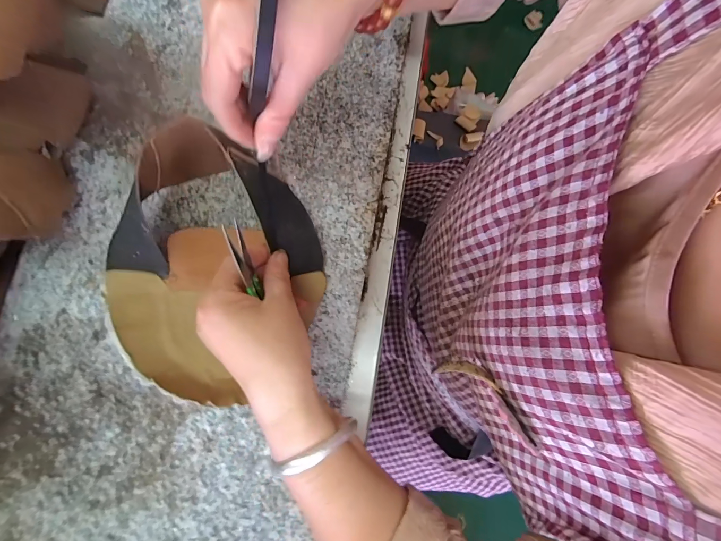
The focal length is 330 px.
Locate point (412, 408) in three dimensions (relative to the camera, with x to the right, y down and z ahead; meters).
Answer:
(0.070, 0.186, 0.447)

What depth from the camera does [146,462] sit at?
0.886 feet

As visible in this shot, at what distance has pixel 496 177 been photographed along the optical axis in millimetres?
216

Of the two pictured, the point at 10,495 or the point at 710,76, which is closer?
the point at 710,76

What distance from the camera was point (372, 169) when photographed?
31.0 cm

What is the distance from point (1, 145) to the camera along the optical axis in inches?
9.41

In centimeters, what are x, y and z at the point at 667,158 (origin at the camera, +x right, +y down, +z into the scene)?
(12.6, -4.6, 13.6)

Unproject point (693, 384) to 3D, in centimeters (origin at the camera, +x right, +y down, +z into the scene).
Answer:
(11.7, 4.0, 11.7)

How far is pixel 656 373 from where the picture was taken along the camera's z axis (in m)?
0.125

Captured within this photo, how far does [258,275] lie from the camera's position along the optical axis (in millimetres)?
254

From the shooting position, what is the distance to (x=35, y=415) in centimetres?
27.5

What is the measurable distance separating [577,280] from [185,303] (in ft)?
0.877

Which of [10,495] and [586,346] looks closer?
[586,346]

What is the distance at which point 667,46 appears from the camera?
14.5 centimetres

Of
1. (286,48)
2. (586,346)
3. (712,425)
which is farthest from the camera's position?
(286,48)

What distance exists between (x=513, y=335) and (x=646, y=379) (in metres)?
0.056

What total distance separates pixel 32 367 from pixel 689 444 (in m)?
0.427

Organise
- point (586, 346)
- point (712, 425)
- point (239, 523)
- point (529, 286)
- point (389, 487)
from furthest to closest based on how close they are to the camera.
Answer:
point (239, 523), point (389, 487), point (529, 286), point (586, 346), point (712, 425)

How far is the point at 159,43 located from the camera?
1.066 feet

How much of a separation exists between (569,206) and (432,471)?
0.429 m

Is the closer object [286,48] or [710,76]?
[710,76]

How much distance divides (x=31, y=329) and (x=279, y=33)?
1.027ft

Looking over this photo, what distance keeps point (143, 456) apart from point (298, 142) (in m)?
0.299
